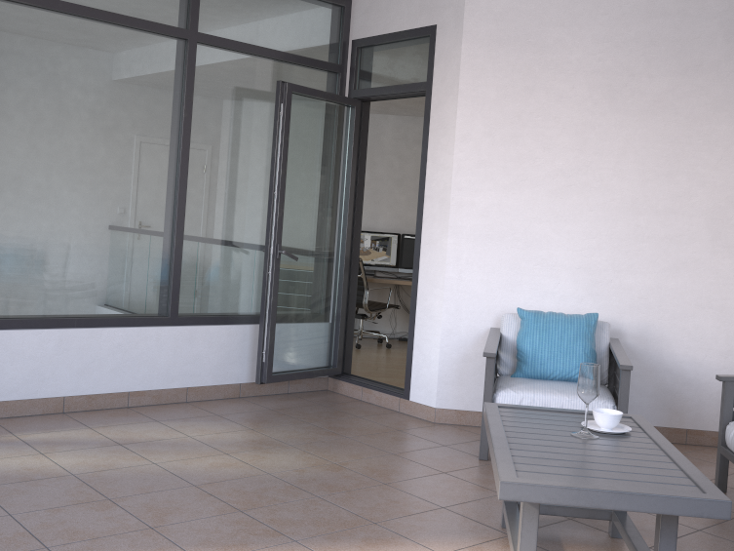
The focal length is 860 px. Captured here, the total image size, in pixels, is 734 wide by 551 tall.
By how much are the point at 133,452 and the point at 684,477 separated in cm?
278

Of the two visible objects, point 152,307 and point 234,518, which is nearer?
point 234,518

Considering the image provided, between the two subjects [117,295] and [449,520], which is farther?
[117,295]

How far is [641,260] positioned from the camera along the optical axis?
5416 mm

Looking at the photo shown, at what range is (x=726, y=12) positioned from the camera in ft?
17.4

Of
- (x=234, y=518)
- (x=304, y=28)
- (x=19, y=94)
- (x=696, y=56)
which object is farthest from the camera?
(x=304, y=28)

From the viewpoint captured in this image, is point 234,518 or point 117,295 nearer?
point 234,518

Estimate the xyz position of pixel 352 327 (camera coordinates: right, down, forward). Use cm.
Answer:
(-11, 39, 651)

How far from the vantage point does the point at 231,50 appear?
579 centimetres

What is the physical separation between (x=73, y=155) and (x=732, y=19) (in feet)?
13.6

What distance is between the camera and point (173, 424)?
5.13m

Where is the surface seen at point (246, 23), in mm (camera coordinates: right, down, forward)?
(-819, -1705, 5838)

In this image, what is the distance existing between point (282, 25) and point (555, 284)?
2.60 metres

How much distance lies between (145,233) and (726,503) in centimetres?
395

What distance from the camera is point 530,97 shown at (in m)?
5.44

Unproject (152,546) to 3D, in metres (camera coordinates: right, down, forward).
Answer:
(-0.79, 0.99, 3.26)

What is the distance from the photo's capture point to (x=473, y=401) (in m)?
5.57

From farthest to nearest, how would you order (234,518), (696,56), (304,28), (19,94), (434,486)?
(304,28) → (696,56) → (19,94) → (434,486) → (234,518)

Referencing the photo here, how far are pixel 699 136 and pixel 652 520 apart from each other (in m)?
2.58

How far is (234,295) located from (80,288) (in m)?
1.07

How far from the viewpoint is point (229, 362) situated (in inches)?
233

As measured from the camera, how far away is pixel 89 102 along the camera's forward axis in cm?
522

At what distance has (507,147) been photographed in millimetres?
5465
